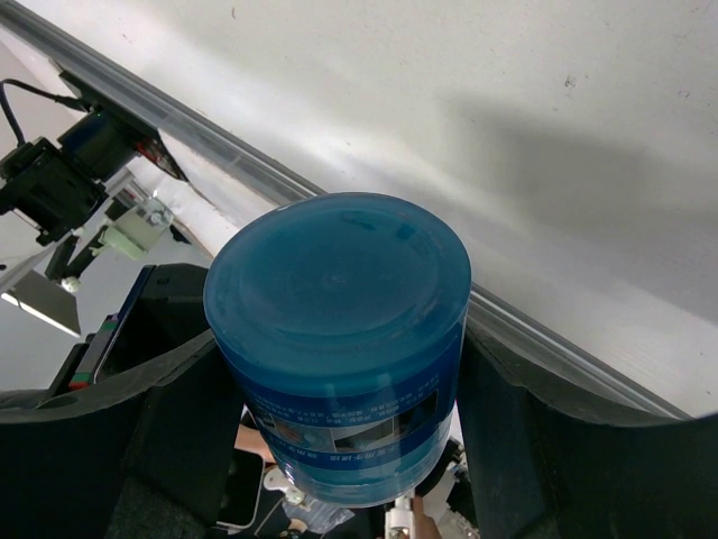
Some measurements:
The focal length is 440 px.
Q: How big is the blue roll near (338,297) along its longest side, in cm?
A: That's around 8.8 cm.
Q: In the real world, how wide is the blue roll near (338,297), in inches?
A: 2.3 in or so.
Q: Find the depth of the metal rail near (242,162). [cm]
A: Estimated at 34.5 cm.
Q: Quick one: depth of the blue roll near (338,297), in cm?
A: I'd estimate 10.2 cm.
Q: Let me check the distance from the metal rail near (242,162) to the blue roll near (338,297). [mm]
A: Roughly 275 mm.
